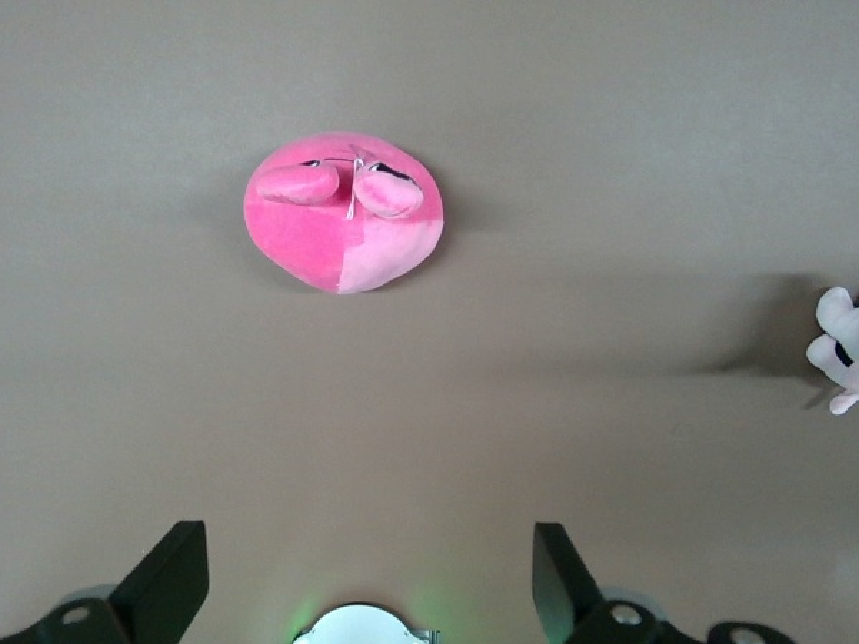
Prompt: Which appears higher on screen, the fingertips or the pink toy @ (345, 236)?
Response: the pink toy @ (345, 236)

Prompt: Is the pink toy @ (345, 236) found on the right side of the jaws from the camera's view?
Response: no

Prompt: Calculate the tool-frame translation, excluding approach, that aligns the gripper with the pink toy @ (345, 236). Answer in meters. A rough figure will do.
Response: 0.04 meters left, 0.13 meters up

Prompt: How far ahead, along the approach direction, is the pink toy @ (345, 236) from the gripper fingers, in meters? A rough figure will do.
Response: 0.31 meters

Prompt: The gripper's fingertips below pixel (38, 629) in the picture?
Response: no

